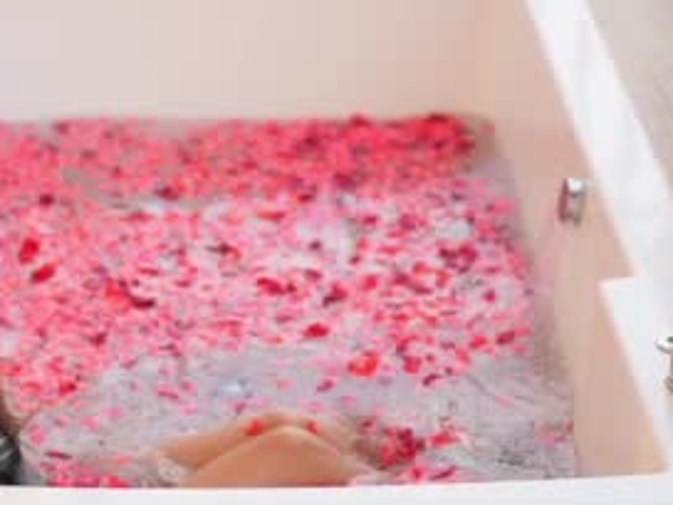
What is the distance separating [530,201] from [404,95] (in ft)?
1.74

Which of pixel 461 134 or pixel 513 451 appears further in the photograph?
pixel 461 134

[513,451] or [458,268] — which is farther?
[458,268]

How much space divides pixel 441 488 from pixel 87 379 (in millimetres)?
833

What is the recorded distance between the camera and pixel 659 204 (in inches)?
115

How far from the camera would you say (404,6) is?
3.84 meters

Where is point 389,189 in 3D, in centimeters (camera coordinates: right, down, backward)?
(8, -10, -361)

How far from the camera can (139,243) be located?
3437 millimetres

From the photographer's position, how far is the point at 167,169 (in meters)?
3.68

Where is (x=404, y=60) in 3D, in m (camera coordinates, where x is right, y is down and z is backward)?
(0.11, -0.32, -3.89)

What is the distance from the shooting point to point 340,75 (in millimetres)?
3907

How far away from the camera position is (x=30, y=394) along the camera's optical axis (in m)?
2.97

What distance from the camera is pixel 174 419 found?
9.69ft

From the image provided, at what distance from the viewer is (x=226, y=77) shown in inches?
153

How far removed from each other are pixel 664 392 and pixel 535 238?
0.91 metres

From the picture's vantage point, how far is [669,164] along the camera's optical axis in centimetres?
321

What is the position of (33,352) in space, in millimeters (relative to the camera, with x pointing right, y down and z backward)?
(-409, 135, -3097)

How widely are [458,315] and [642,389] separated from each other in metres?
0.73

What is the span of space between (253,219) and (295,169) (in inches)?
7.6

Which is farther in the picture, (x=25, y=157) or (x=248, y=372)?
(x=25, y=157)

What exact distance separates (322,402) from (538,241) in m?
0.50
